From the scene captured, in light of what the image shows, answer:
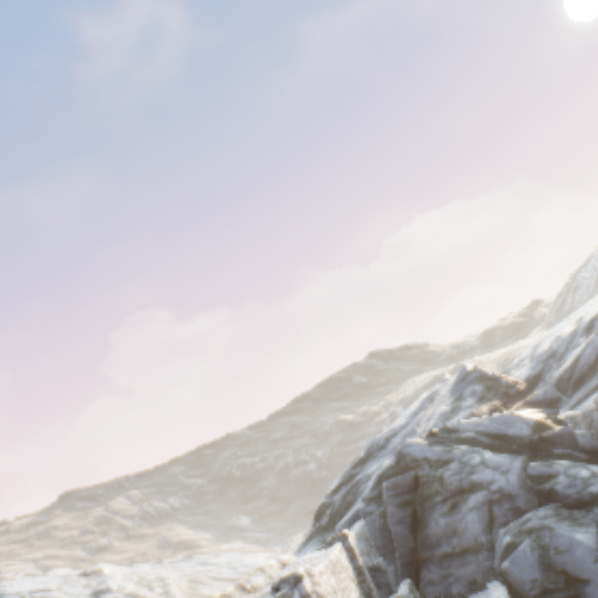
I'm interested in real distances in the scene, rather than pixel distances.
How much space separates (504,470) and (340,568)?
6385 millimetres

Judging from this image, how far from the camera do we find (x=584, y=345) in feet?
97.8

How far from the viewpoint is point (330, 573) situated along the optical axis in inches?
640

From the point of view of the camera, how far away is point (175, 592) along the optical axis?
22.5 m

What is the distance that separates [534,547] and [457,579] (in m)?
3.12

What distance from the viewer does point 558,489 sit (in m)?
19.9

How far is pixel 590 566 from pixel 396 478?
22.8ft

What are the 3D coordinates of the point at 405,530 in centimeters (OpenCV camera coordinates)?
(359, 746, 2269)

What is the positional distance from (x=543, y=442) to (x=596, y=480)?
2465 mm

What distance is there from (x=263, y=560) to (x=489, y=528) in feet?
35.0

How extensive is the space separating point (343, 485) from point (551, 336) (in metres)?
13.3

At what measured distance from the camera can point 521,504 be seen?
19.9m

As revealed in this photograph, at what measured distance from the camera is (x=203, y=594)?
24344 millimetres

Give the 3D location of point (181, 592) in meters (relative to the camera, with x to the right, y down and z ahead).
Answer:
(-3.61, 9.43, 23.49)

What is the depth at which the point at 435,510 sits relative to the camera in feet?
72.4

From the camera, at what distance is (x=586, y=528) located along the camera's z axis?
18.6m

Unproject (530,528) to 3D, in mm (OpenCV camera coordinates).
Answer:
(6502, 6317, 18989)

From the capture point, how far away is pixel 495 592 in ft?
59.4
